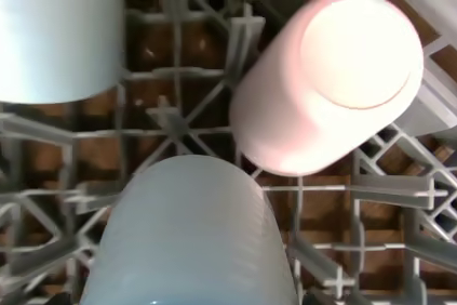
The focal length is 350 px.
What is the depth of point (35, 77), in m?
0.142
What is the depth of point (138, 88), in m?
0.234
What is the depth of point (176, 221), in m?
0.095
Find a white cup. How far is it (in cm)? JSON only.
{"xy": [331, 82], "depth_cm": 13.2}
